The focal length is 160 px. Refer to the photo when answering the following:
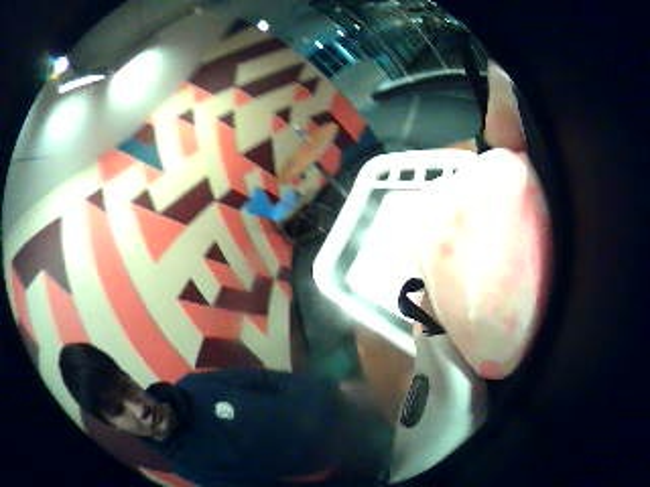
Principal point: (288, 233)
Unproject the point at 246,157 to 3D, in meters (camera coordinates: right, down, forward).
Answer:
(-0.563, -1.029, 1.970)

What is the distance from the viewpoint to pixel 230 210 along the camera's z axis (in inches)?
74.86

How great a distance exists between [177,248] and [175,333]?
0.69m

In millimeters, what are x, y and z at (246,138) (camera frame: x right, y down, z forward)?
(-558, -1266, 1881)

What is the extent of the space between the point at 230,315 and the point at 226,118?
89.42 inches

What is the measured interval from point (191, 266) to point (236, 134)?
172.0cm

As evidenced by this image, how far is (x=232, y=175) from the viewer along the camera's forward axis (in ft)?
6.47

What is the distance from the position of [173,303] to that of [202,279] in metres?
0.33

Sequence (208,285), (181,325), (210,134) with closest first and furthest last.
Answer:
(181,325), (208,285), (210,134)

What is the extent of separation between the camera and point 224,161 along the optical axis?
1877mm

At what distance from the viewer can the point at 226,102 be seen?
1585 mm

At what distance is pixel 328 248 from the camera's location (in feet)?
1.18

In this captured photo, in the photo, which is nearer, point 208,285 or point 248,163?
point 208,285

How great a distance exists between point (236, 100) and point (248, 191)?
4.220 feet

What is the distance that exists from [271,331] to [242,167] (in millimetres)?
1998

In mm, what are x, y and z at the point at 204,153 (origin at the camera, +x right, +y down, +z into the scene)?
(-1072, -1019, 1719)

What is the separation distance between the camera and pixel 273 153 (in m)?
2.07

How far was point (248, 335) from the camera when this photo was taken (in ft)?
3.72

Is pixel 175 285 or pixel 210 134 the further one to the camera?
pixel 210 134

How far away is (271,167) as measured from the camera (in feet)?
7.01

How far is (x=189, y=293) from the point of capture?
1.02 m

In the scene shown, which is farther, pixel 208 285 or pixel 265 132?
pixel 265 132

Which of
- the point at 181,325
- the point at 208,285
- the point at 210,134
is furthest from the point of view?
the point at 210,134
